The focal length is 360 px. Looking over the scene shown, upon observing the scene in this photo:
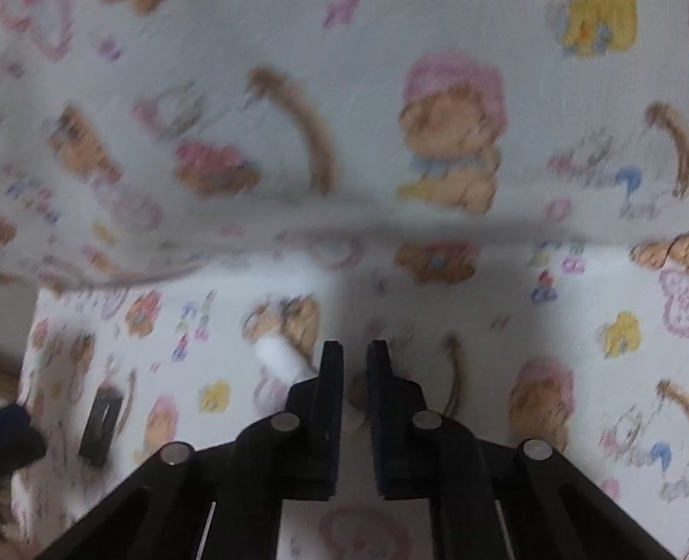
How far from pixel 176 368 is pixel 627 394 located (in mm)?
195

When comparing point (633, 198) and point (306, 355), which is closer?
point (633, 198)

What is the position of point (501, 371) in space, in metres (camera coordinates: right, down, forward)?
(0.054, 0.032, 0.113)

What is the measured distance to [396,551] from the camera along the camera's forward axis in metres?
0.097

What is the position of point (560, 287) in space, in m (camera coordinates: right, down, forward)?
(0.080, 0.004, 0.116)

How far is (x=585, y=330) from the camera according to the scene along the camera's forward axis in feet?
0.349

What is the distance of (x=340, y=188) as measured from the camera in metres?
0.089

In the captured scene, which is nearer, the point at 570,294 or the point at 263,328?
the point at 570,294

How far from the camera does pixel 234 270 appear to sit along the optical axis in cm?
16.7

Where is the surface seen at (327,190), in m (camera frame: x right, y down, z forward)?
(-0.005, -0.023, 0.090)

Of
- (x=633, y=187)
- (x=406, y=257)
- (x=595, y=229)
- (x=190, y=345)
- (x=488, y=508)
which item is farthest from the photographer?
(x=190, y=345)

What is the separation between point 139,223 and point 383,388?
0.319 feet

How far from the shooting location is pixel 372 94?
0.063 metres

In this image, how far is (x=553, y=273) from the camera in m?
0.119

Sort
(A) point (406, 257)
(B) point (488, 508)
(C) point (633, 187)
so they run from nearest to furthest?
1. (B) point (488, 508)
2. (C) point (633, 187)
3. (A) point (406, 257)

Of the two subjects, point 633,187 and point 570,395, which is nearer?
point 633,187

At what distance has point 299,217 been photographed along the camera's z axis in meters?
0.107

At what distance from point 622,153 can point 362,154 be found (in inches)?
2.56

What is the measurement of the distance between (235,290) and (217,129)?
0.353ft

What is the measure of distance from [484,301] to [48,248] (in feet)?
0.661

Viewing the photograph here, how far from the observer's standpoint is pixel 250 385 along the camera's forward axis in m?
0.145

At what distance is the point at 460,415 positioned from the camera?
0.111 metres

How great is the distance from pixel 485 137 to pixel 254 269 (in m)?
0.121
